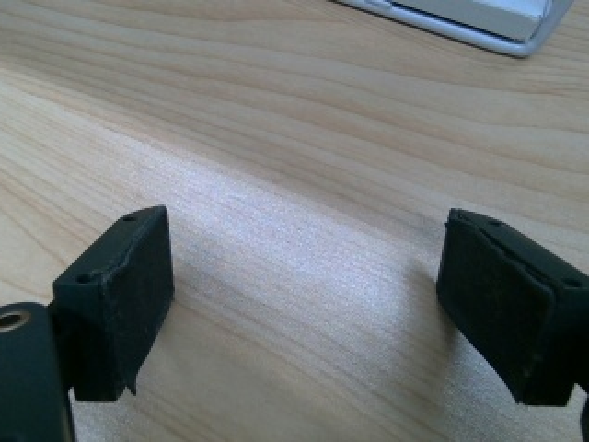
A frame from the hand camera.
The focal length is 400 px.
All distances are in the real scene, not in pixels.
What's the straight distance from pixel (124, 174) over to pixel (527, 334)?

Pixel (124, 174) and pixel (527, 334) are 109 mm apart.

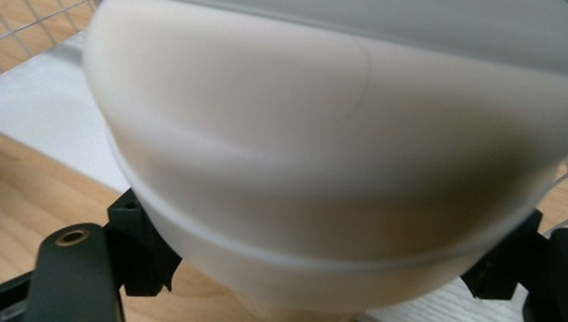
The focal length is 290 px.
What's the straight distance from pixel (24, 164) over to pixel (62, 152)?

Pixel (24, 164) and pixel (62, 152) are 40 mm apart.

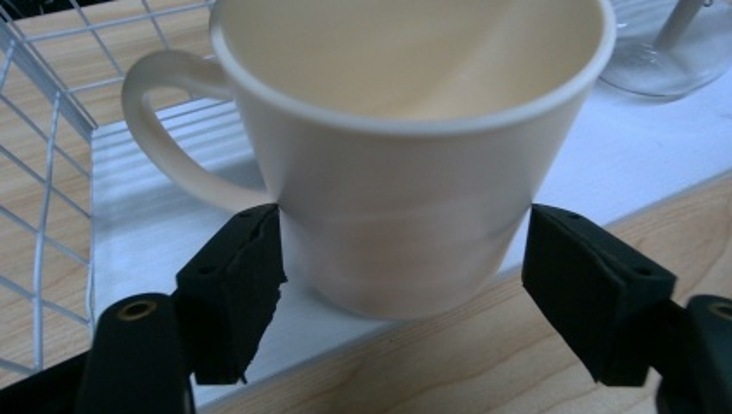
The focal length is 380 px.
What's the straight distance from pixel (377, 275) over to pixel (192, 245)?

Pixel (377, 275) and pixel (192, 245) are 91 mm apart.

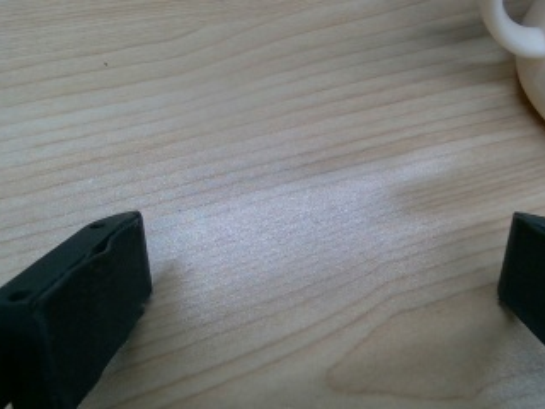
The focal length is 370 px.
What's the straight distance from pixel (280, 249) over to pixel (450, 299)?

Pixel (280, 249) and pixel (450, 299) are 47 mm apart.

